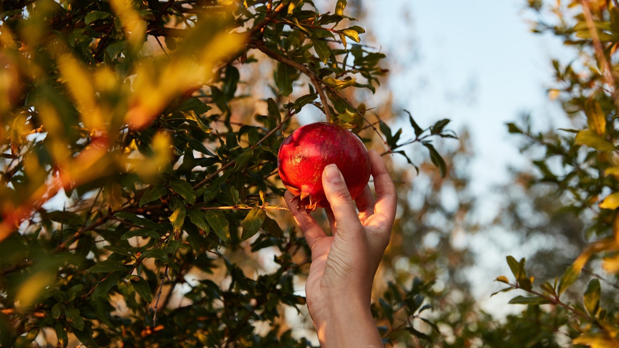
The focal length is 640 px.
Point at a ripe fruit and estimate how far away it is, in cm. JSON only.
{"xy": [317, 156], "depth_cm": 58.1}
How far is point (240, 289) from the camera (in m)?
0.762
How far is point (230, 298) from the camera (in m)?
0.785
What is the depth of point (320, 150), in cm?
58.0
